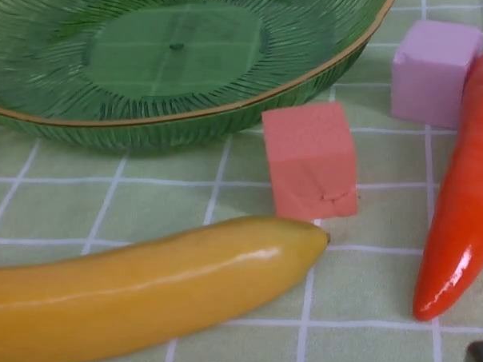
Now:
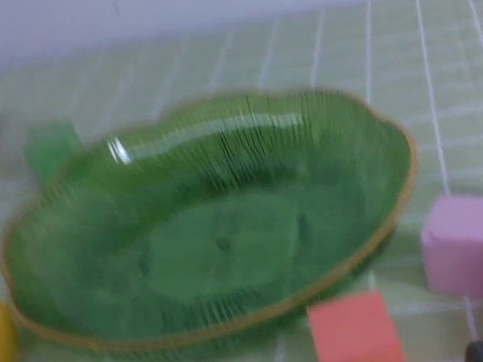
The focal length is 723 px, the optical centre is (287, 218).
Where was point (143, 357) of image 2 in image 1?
[75, 145]
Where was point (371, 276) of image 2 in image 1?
[332, 94]
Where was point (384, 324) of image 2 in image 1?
[340, 129]
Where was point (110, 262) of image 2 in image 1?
[49, 48]
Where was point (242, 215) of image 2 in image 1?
[200, 19]
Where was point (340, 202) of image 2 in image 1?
[307, 19]
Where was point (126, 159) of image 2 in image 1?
out of view
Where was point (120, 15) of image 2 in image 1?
out of view
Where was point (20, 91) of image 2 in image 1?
out of view
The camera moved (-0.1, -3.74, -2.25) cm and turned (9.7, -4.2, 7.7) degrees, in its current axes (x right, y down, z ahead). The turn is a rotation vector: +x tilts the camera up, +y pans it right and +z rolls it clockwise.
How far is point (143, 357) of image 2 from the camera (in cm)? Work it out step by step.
Match in image 1: (75, 145)
Lens distortion: small
With the camera's turn undone = (75, 145) rotated by (-9.7, 4.2, -7.7) degrees = (132, 293)
Parallax in y = 293 - 357 = -64 px
Pixels from centre = 293 - 218 = 75 px
Depth = (focal length * move down - pixels from centre * move ahead) / parallax = (723 * (-3.74) - 75 * (-2.25)) / (-64) = (-2704.02 - (-168.75)) / (-64) = -2535.27 / (-64) = 39.6 cm
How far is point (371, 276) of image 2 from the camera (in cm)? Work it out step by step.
Match in image 1: (332, 94)
Lens distortion: small
With the camera's turn undone = (332, 94) rotated by (-9.7, 4.2, -7.7) degrees = (376, 208)
Parallax in y = 208 - 276 = -68 px
Pixels from centre = 208 - 218 = -10 px
Depth = (focal length * move down - pixels from centre * move ahead) / parallax = (723 * (-3.74) - (-10) * (-2.25)) / (-68) = (-2704.02 - 22.5) / (-68) = -2726.52 / (-68) = 40.1 cm
